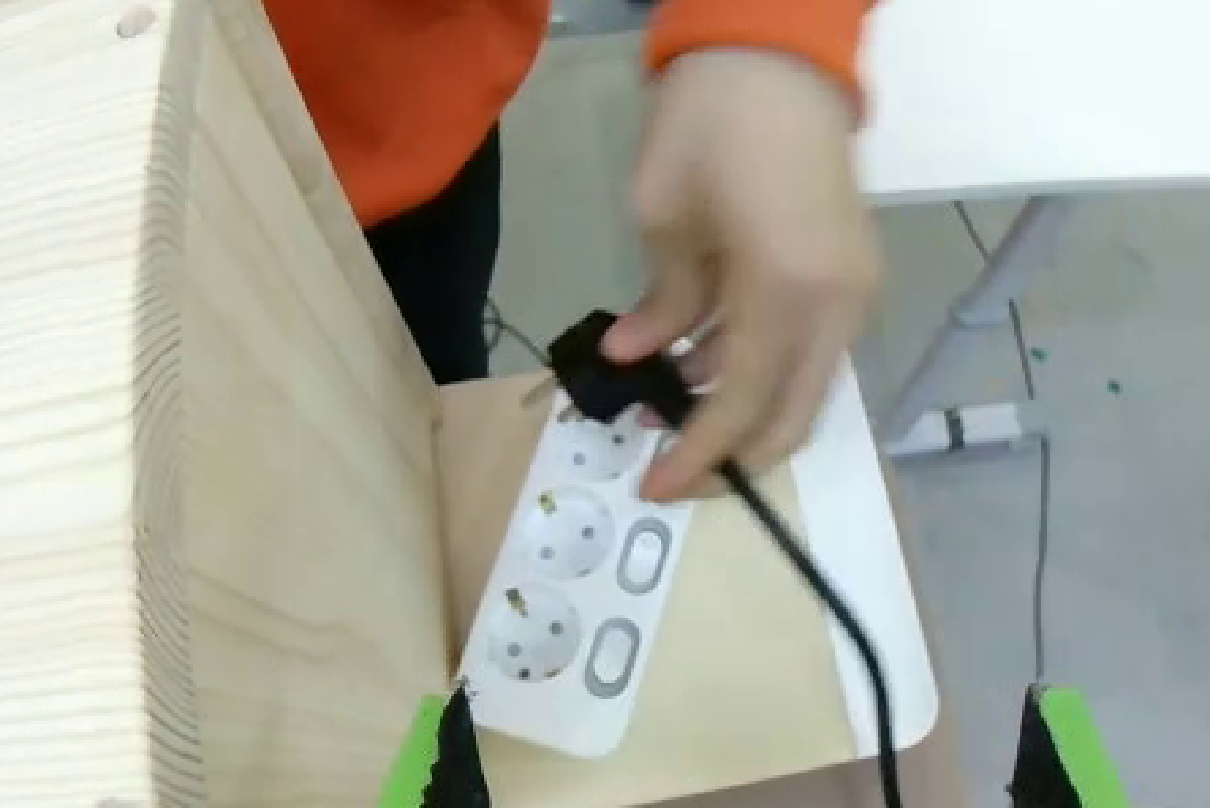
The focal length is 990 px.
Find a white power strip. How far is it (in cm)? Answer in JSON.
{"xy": [553, 665], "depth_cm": 36.7}
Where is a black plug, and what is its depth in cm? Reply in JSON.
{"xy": [602, 387], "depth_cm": 35.9}
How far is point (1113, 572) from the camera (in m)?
1.456
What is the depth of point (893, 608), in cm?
42.5
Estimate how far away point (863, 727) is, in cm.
40.8
